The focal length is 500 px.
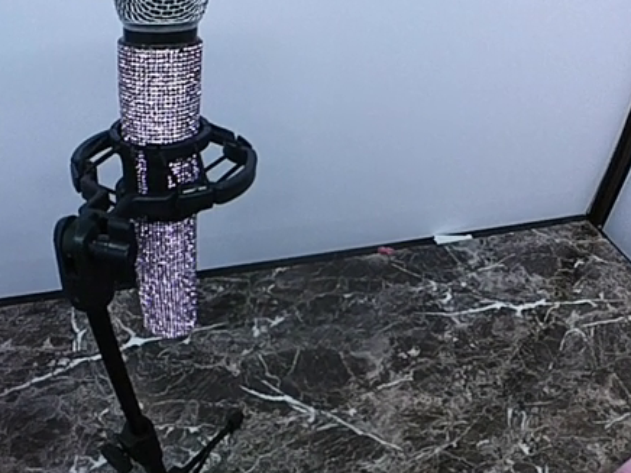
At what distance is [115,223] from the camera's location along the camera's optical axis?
0.180 m

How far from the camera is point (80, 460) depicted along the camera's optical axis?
1.291 ft

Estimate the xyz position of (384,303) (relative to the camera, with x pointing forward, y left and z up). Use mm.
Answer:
(596, -83, -80)

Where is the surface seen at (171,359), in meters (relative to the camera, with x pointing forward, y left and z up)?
(0.502, 0.153, -0.130)

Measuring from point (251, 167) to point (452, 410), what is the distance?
1.185 ft

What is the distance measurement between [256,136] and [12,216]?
0.982ft

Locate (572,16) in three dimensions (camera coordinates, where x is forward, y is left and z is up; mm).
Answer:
(571, -350, 300)

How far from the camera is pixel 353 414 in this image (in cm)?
47.0

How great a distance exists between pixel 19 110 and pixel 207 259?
29.9cm

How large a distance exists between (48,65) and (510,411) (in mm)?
590

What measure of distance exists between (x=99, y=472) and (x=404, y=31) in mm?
551

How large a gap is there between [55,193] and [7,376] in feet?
0.691

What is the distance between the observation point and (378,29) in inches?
20.12

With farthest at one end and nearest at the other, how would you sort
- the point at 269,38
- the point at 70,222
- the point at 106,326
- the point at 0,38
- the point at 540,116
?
1. the point at 540,116
2. the point at 269,38
3. the point at 0,38
4. the point at 106,326
5. the point at 70,222

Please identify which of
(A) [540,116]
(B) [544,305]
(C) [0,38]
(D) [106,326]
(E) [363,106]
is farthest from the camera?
(A) [540,116]

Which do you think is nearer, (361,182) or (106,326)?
(106,326)

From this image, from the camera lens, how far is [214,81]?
492mm

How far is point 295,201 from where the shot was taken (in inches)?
24.36

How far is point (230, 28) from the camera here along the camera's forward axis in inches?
18.19

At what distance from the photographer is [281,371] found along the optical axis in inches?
19.84

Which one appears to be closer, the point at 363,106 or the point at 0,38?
the point at 0,38

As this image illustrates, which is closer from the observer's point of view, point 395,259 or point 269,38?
point 269,38

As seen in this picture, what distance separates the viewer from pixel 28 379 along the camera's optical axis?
45.3 cm
